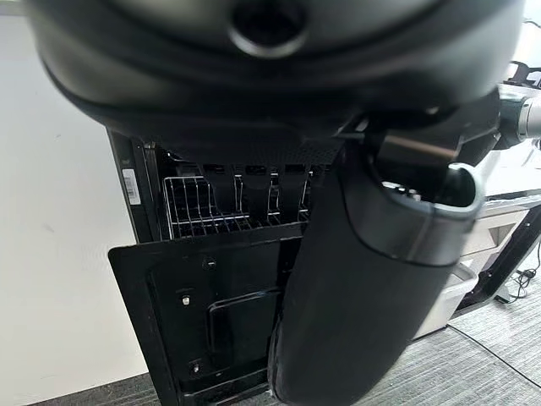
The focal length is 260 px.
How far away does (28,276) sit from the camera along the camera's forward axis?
42.3cm

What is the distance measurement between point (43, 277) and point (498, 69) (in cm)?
60.3

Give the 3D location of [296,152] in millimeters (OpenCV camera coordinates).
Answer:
(4, -17, 71)

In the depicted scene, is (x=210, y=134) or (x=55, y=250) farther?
(x=55, y=250)

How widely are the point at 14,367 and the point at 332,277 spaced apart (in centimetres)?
76.3

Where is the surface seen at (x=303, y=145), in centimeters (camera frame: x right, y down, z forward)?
(0.5, -1.8, 6.6)

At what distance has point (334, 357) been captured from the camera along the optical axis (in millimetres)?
76

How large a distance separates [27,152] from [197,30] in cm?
44.6

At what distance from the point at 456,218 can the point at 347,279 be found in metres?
0.03

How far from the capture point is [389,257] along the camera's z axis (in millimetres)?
58

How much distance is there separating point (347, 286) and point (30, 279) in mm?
575

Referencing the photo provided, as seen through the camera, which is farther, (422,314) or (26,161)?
(26,161)

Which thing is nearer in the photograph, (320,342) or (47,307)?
(320,342)

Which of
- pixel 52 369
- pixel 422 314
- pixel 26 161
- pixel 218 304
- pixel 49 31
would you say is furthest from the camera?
pixel 52 369

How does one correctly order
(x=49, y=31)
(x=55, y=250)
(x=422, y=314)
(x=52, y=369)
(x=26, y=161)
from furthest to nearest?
(x=52, y=369) > (x=55, y=250) > (x=26, y=161) > (x=422, y=314) > (x=49, y=31)

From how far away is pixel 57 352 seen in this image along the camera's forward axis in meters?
0.53

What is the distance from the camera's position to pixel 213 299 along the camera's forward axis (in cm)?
24.3

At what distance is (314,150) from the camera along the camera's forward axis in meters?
0.07

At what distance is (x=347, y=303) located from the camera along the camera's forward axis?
0.07 m

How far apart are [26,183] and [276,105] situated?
1.542 feet

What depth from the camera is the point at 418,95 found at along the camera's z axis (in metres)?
0.05

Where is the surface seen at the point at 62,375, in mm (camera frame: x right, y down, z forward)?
(-484, 353, 563)

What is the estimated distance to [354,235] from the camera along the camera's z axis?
0.06m
